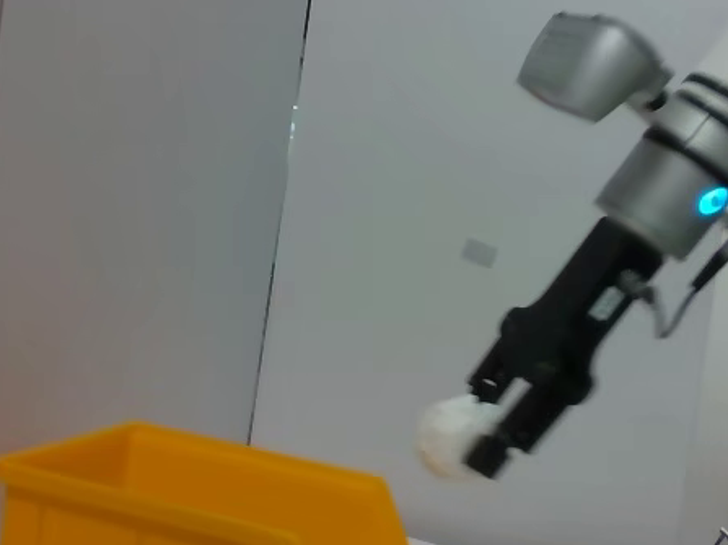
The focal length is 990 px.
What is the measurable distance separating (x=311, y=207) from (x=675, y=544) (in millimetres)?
445

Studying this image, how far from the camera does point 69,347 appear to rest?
0.684 meters

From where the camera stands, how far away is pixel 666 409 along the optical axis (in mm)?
876

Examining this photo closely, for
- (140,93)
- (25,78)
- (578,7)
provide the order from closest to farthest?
(25,78), (140,93), (578,7)

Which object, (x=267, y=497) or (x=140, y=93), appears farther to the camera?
(x=140, y=93)

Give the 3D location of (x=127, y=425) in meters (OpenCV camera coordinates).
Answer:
(-0.156, 0.101, 0.660)

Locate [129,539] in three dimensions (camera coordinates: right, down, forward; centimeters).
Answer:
(-12.2, 13.9, 52.4)

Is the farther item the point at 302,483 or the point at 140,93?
the point at 140,93

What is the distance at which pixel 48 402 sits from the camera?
0.673 m

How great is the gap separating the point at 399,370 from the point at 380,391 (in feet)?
0.092

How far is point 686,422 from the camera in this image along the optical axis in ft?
2.858

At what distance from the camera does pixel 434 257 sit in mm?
925

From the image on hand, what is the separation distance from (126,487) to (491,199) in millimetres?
425

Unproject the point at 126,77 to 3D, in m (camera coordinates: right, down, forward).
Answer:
(-0.166, -0.137, 0.693)

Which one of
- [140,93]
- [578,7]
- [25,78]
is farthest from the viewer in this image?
[578,7]

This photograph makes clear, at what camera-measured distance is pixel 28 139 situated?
2.006 feet

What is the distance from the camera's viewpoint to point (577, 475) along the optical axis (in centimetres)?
89.6

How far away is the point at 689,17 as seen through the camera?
861 millimetres

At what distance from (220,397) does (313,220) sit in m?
0.190

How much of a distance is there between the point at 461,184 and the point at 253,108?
0.204 m

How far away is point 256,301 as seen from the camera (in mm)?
941

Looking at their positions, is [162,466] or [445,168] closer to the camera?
[162,466]

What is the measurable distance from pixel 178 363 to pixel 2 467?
11.39 inches
